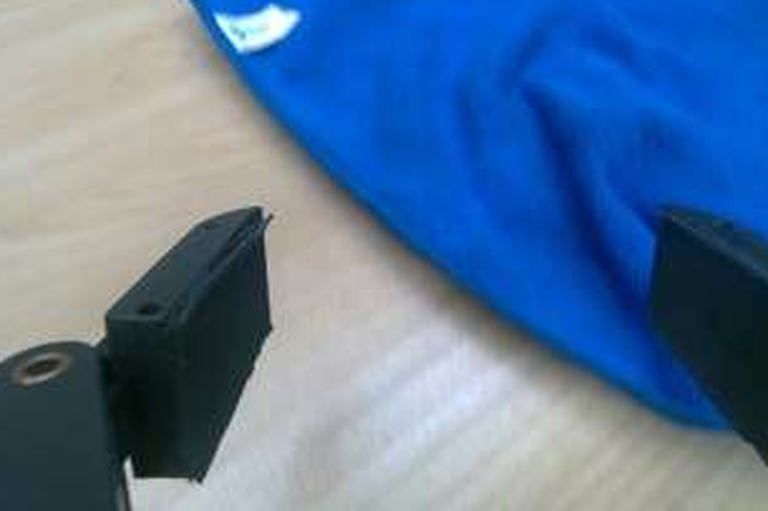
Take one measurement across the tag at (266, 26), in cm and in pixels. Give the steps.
Real size: about 3.0 cm
Opposite edges: (225, 34), (297, 21)
Size in pixels = sqrt((297 - 225)^2 + (34 - 21)^2) = 73 px
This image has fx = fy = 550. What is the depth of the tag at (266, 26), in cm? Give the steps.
Distance from the camera = focal length * real size / size in pixels = 550 * 3.0 / 73 = 22.6 cm
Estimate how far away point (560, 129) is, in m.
0.195
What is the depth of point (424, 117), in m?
0.204
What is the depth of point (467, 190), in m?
0.187
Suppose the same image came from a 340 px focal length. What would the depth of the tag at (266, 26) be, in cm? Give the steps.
Distance from the camera = focal length * real size / size in pixels = 340 * 3.0 / 73 = 14.0 cm
